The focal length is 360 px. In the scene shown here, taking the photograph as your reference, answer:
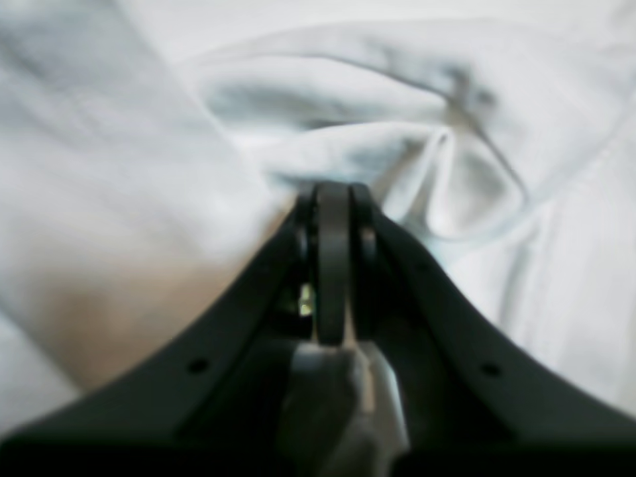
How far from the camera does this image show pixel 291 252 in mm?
91

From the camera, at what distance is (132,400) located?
0.05m

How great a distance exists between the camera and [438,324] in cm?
6.5

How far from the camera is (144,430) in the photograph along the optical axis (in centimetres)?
4.8

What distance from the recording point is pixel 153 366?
0.196 ft

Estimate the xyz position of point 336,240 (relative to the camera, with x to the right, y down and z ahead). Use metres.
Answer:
(0.005, 0.001, 0.093)

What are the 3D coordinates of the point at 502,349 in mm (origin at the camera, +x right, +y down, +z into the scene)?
(31, 19, 59)

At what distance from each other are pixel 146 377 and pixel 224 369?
0.038 ft

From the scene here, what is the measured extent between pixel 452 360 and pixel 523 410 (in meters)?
0.01

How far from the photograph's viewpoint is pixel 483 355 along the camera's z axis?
0.190 ft

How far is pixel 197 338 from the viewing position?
2.59 inches

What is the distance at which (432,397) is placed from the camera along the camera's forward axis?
6.5cm

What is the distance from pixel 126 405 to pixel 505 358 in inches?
2.26

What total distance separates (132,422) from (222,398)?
1.2cm

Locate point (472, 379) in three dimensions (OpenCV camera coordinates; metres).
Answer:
(0.023, 0.021, 0.053)

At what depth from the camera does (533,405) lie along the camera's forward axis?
1.90 inches
